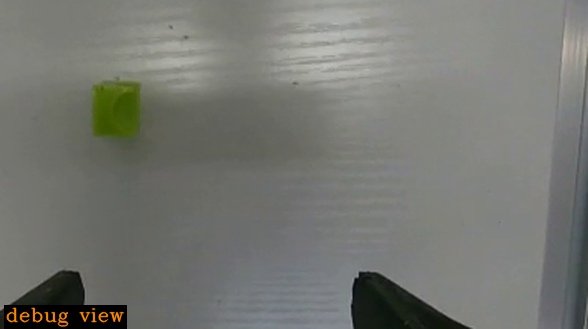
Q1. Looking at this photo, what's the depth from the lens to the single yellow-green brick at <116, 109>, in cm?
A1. 18.9

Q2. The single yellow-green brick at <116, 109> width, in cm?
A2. 1.6

